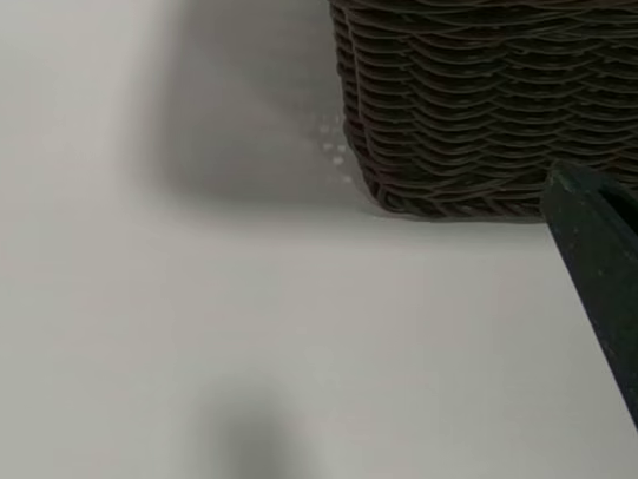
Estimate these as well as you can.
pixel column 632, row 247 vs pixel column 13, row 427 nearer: Pixel column 632, row 247
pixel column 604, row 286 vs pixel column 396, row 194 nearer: Pixel column 604, row 286
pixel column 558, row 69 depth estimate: 25 cm
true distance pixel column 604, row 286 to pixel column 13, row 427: 19 cm
